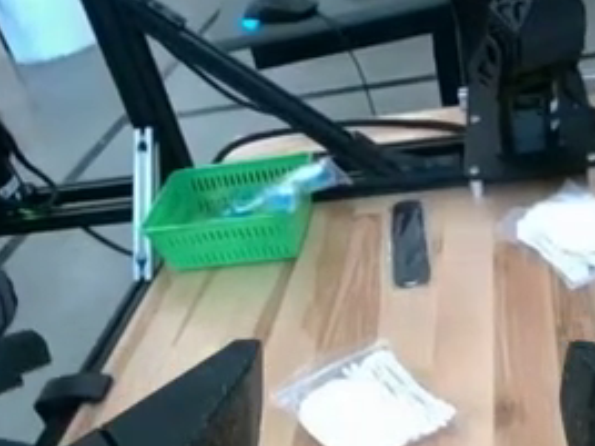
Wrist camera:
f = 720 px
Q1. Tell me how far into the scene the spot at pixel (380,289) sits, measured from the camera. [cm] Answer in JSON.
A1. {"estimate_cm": 59.6}

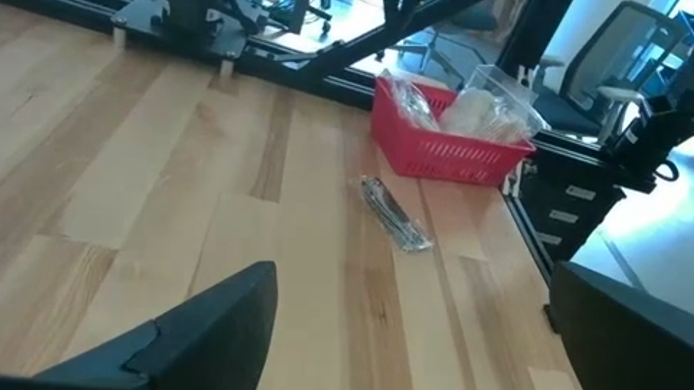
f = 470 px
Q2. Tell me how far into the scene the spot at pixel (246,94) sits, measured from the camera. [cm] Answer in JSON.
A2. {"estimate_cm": 49.3}

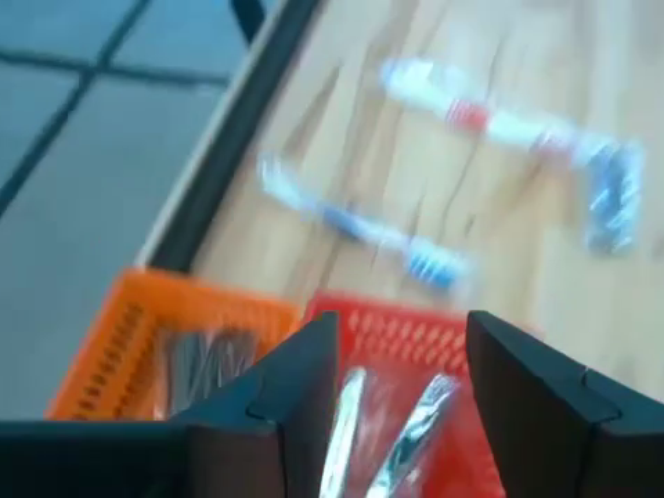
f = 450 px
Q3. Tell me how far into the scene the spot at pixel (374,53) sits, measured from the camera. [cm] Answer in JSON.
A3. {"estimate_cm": 38.7}

